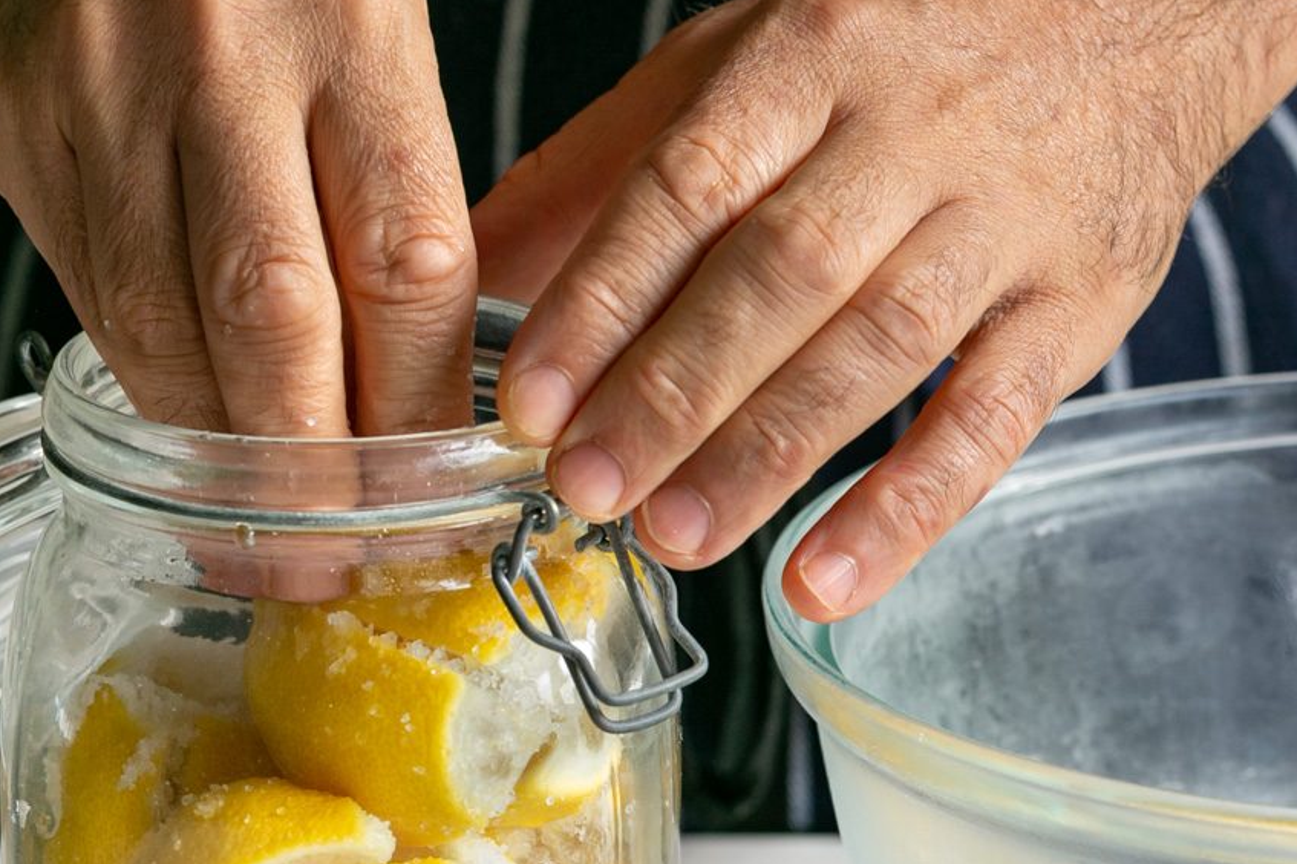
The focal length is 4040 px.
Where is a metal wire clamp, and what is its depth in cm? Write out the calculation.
Pixel: (646, 612)
Opposite edges: (519, 513), (679, 711)
Size in the image = √((679 - 519)² + (711 - 513)²) = 255 px
Physical size ≈ 3.9 cm
Depth = focal length · physical size / size in the image = 4040 · 3.9 / 255 = 61.8 cm
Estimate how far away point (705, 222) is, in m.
0.623
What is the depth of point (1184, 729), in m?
0.816
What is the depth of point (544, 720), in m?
0.628
